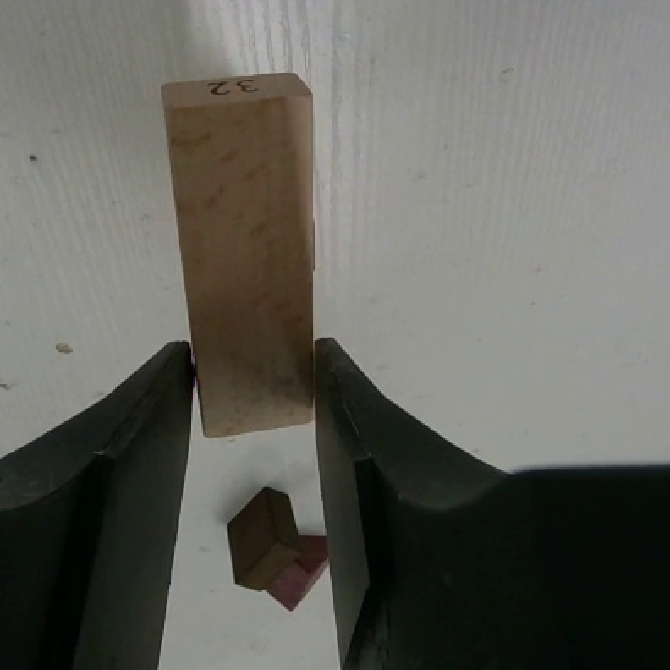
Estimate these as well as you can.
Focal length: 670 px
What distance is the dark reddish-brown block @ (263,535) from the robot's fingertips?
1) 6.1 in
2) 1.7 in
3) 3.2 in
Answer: 1)
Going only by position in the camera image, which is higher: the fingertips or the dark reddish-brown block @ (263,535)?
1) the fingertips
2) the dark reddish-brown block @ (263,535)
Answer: 1)
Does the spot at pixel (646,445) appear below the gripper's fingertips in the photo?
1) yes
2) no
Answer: 1)
